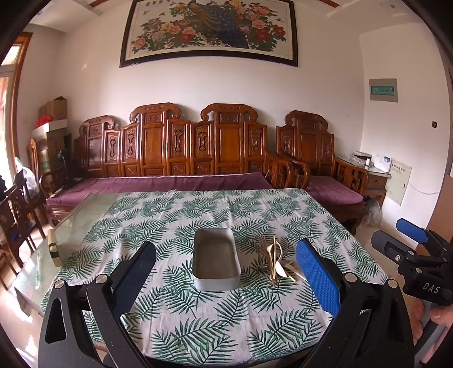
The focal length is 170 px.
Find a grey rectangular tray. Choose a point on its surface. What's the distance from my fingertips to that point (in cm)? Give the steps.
Where the fingertips would meet: pixel (226, 238), depth ≈ 13.1 cm
Grey rectangular tray: pixel (216, 269), depth ≈ 46.7 cm
Ahead = object depth - fingertip depth = 46.7 - 13.1 = 33.6 cm
Right of the fingertips ≈ -2.9 cm
Down from the fingertips ≈ 18.4 cm
Total distance = sqrt(ahead^2 + right^2 + down^2) = sqrt(33.6^2 + (-2.9)^2 + 18.4^2) = 38.4 cm
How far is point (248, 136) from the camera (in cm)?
154.3
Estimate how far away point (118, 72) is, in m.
1.205
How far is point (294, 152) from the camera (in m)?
1.606
